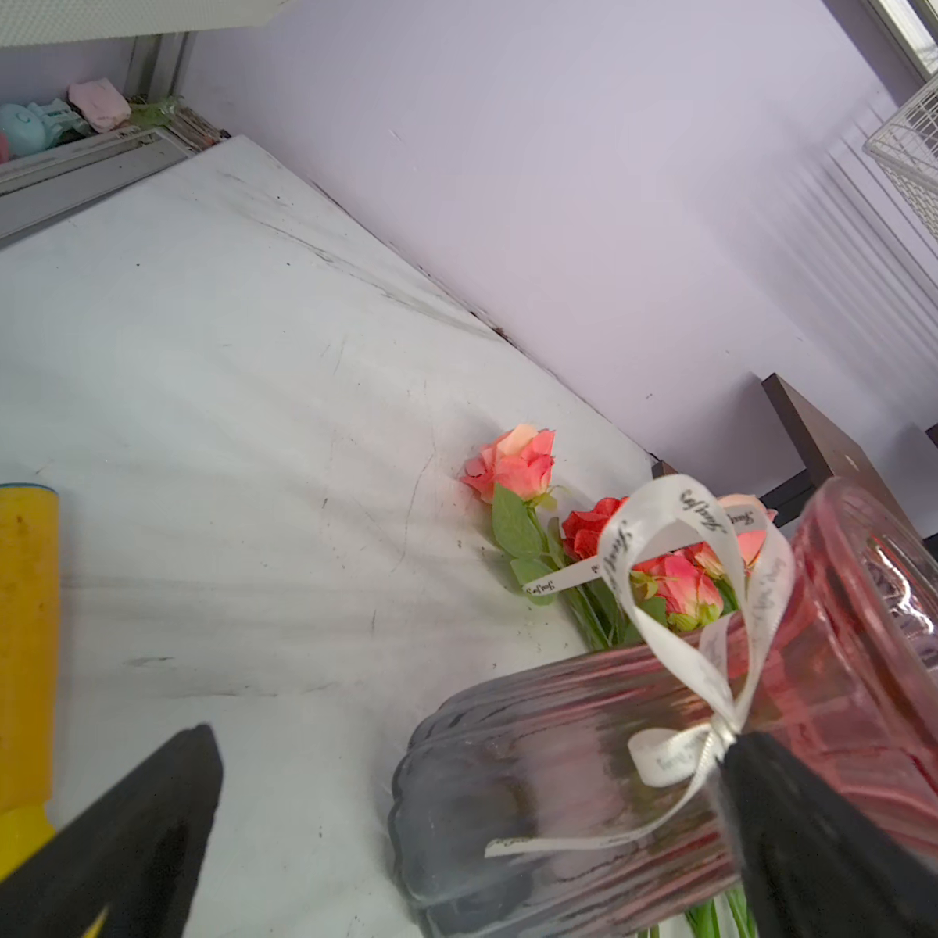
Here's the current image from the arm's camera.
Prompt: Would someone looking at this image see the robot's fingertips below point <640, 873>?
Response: no

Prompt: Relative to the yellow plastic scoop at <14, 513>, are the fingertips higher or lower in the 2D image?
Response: lower

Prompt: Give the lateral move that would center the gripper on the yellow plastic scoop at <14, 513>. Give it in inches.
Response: 6.5 in to the left

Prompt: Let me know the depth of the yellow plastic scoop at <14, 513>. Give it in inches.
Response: 7.3 in

